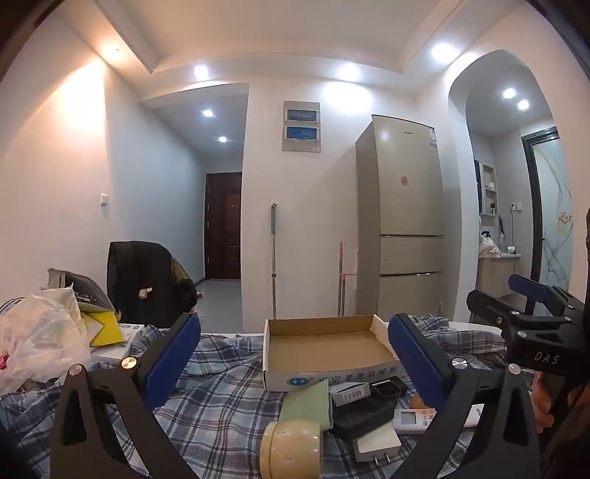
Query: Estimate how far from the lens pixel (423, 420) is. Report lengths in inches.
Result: It's about 6.9 in away.
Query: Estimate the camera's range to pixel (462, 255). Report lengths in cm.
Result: That's 144.1 cm.
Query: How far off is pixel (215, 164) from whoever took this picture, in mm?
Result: I'd say 4284 mm.
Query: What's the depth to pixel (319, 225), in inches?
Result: It's roughly 71.0 in from the lens.
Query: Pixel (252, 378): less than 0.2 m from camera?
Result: No.
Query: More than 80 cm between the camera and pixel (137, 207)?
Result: Yes.
